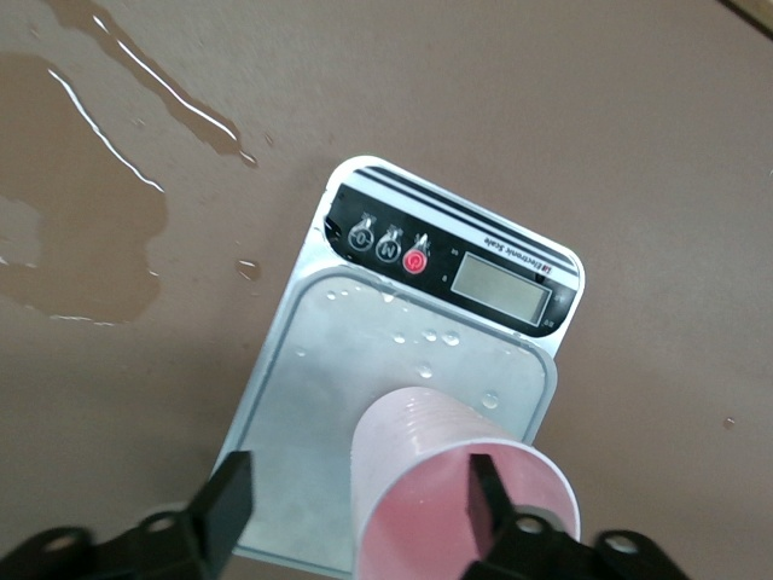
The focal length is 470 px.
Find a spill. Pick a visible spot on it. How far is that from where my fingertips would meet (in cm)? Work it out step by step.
Where the fingertips would meet: at (360, 472), depth ≈ 16.4 cm
Spill: at (98, 208), depth ≈ 21.9 cm
Forward = object depth − fingertip depth = 21.9 − 16.4 = 5.5 cm
Right of the fingertips ≈ -12.8 cm
Down from the fingertips ≈ -10.3 cm
Distance = √(forward² + right² + down²) = √(5.5² + (-12.8)² + (-10.3)²) = 17.3 cm
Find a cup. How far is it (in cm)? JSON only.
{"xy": [417, 435], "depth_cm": 16.8}
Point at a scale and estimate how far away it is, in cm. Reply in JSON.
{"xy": [414, 289], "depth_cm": 23.4}
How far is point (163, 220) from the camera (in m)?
0.226
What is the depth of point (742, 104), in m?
0.279
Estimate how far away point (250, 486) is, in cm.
15.4
